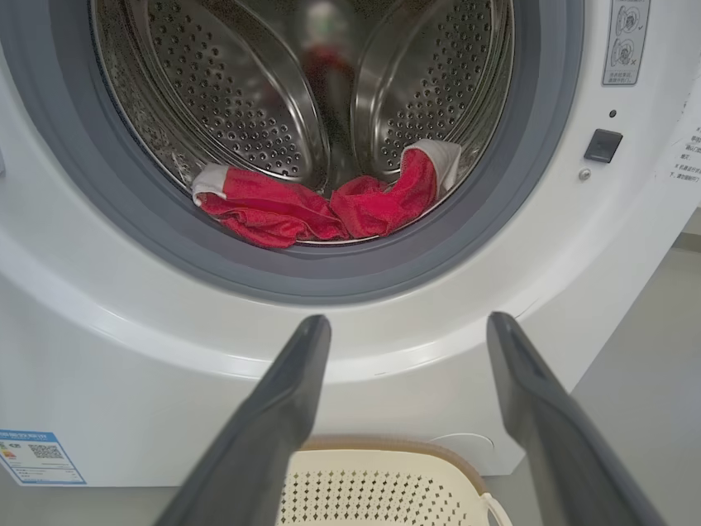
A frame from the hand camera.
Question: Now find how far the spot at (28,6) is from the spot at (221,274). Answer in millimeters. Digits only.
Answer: 197

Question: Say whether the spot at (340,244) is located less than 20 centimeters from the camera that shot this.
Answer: No.

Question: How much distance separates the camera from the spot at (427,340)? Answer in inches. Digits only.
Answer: 15

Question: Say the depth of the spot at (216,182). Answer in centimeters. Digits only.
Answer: 36

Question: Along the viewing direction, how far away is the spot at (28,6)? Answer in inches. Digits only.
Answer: 9

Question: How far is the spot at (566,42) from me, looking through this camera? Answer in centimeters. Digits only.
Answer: 23

